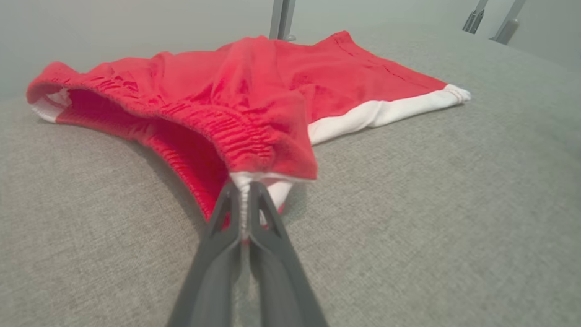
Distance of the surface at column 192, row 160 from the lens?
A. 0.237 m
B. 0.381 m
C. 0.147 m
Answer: C
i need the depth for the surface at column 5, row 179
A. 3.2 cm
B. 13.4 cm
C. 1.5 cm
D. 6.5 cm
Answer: B
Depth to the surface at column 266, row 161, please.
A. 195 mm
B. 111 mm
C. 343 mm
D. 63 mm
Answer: B
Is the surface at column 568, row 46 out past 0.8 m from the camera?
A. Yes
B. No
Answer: A
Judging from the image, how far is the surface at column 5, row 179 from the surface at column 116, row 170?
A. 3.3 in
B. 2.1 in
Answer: B
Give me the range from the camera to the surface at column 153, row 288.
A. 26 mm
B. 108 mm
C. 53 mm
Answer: B
